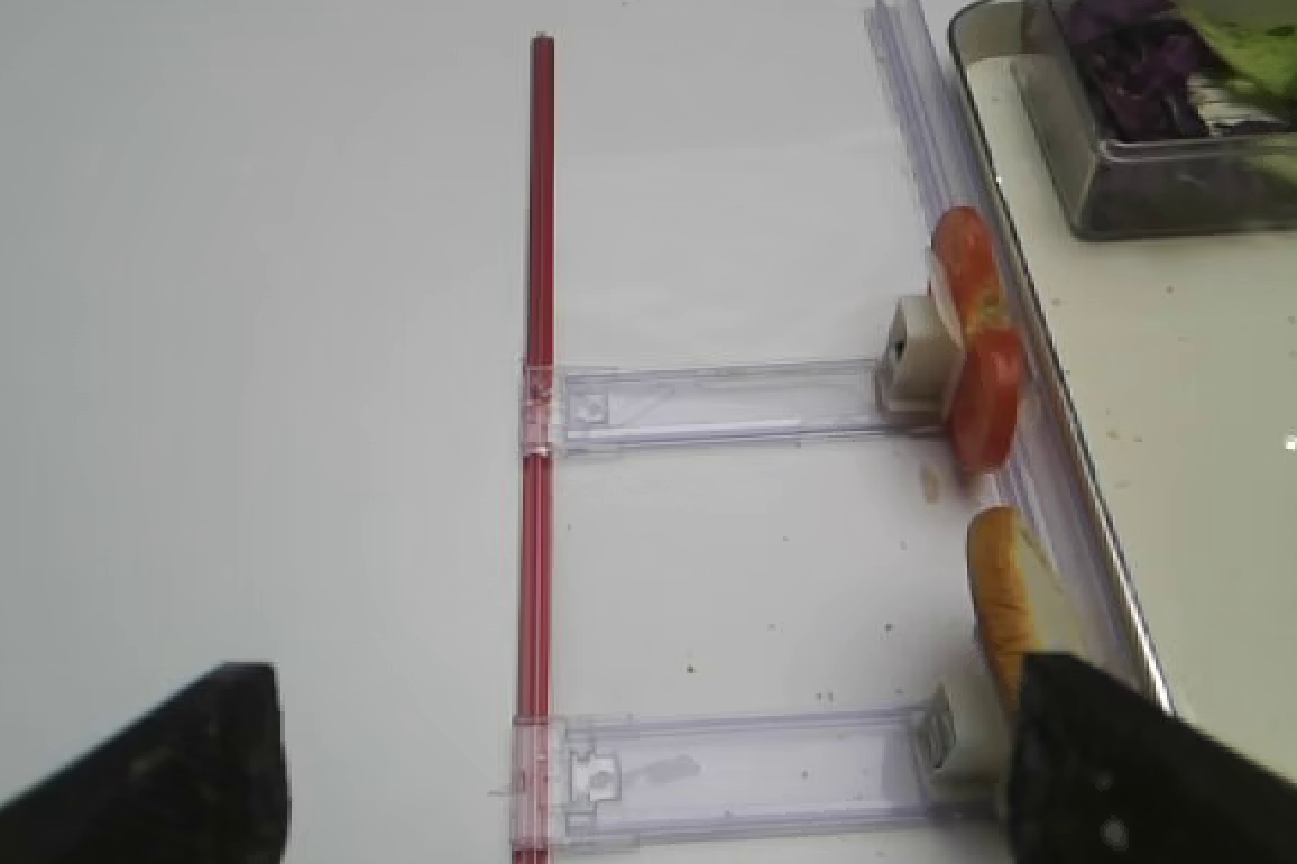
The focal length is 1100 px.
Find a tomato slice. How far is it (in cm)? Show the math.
Location: (990, 380)
Endpoints: (974, 473), (998, 329)
Span in the image = sqrt((998 - 974)^2 + (473 - 329)^2) = 146 px
Actual span ≈ 4.7 cm
Distance from the camera = focal length * actual span / span in the image = 1100 * 4.7 / 146 = 35.4 cm
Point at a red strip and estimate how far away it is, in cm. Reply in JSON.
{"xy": [537, 510], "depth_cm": 38.6}
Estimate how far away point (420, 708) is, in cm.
34.9
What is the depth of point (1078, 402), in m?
0.40
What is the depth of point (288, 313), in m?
0.44
